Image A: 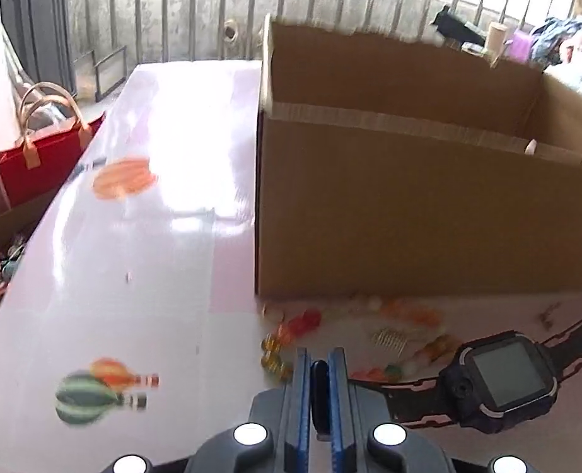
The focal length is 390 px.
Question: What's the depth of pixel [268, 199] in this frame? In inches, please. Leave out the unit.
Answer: 6.6

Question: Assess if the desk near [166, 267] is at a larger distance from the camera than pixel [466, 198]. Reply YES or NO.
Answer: YES

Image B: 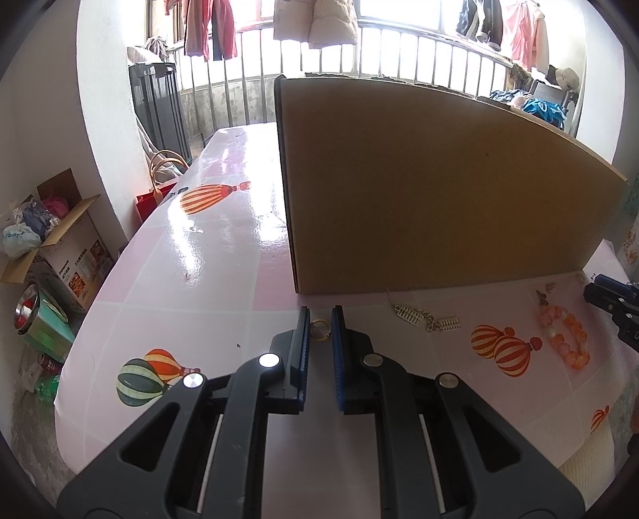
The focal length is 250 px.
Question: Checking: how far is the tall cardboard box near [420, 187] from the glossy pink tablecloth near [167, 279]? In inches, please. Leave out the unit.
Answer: 6.7

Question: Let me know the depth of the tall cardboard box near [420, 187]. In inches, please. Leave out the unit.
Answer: 3.6

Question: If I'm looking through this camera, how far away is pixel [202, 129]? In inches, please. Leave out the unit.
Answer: 67.5

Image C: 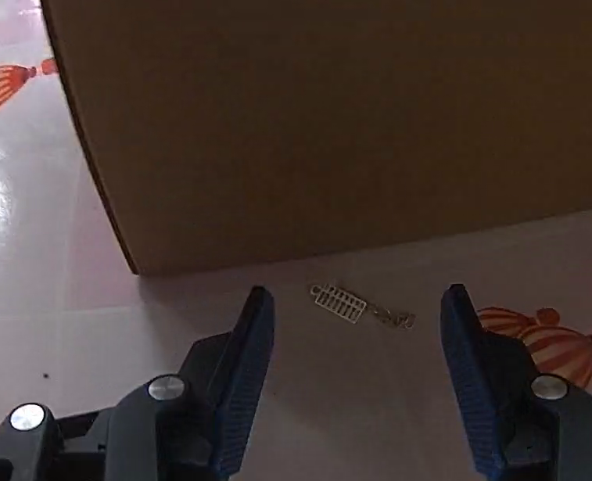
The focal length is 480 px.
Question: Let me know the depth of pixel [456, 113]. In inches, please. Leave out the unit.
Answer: 4.6

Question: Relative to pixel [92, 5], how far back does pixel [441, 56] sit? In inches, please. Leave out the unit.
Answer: 0.9

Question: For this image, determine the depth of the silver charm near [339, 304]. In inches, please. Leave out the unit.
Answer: 6.0

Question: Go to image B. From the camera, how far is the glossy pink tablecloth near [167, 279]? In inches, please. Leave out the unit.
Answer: 6.0

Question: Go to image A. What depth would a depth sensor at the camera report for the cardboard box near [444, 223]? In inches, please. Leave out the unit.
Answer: 7.1

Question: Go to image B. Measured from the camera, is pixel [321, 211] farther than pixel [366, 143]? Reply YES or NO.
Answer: YES

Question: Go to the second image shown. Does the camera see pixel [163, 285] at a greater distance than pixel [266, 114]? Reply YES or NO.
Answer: NO

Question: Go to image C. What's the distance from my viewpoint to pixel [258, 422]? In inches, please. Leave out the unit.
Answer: 5.1

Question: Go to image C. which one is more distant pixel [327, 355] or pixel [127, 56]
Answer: pixel [327, 355]

